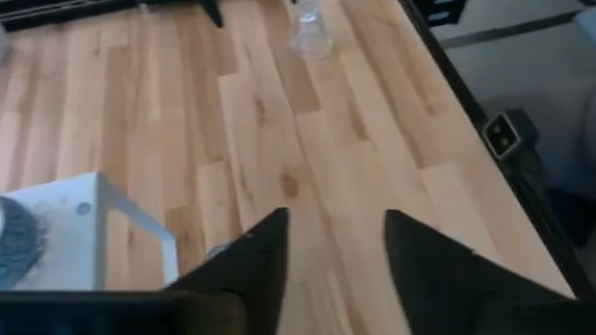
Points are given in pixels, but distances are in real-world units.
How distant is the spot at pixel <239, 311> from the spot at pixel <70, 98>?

56.5 centimetres

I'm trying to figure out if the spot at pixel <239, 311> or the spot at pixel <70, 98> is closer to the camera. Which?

The spot at pixel <239, 311>

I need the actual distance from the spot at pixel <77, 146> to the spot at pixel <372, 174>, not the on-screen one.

39.3 centimetres

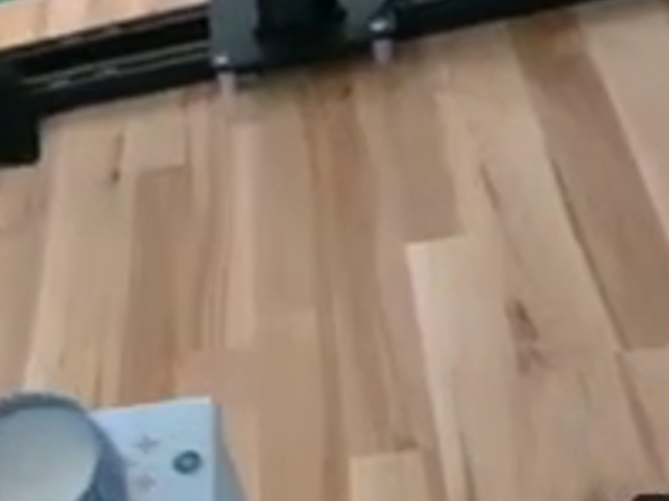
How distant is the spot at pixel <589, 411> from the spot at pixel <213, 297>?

22.0 centimetres

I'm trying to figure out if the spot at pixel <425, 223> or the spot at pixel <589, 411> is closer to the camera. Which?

The spot at pixel <589, 411>

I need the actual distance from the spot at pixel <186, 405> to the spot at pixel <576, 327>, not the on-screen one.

27.1 centimetres

